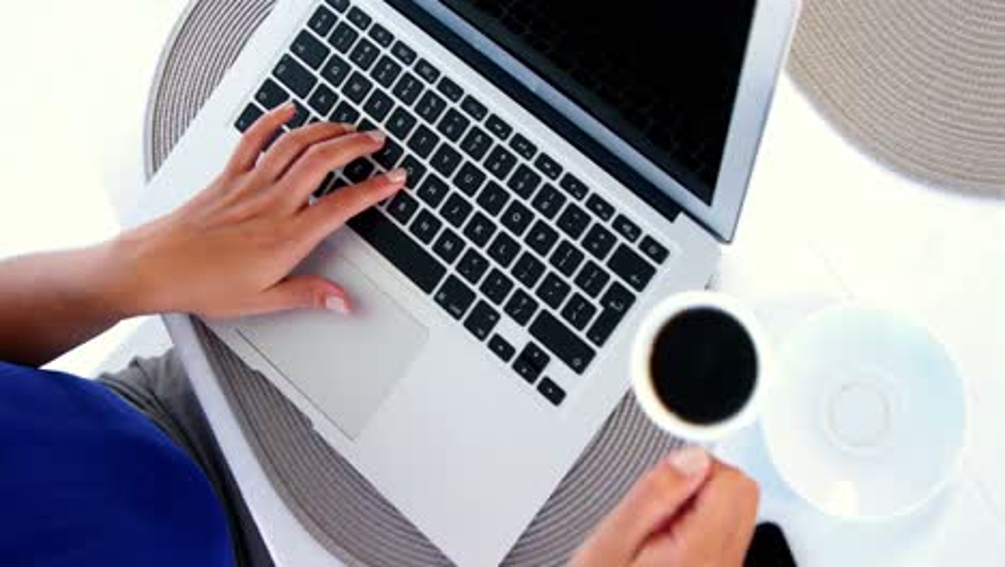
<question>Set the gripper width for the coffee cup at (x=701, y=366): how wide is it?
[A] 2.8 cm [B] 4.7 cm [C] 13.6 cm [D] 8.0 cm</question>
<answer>[D]</answer>
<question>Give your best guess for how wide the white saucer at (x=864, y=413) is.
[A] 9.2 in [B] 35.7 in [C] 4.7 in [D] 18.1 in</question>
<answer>[C]</answer>
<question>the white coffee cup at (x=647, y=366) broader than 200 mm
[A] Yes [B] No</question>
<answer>[B]</answer>
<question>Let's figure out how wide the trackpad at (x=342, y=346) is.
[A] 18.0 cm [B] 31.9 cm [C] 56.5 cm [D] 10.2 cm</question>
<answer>[D]</answer>
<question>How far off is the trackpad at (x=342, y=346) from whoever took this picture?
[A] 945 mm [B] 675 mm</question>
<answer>[A]</answer>
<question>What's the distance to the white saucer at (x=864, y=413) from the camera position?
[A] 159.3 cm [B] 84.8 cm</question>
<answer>[B]</answer>
